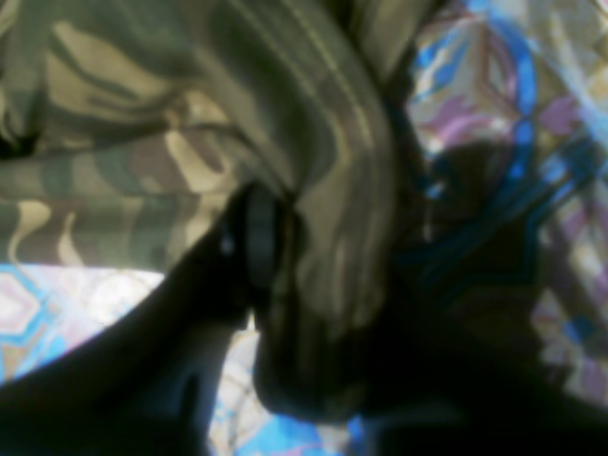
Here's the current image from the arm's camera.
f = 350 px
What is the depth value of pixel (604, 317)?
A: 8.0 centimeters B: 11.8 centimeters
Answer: B
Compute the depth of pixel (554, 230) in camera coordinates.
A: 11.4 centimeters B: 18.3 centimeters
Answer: A
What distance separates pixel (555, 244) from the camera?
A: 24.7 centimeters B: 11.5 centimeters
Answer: B
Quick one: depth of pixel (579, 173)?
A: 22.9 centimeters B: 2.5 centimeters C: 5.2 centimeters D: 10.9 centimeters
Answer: D
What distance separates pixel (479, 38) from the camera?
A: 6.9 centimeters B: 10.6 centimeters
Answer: B
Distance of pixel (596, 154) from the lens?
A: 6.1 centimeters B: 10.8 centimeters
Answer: B
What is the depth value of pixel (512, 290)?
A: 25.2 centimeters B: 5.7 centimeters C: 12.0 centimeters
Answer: C
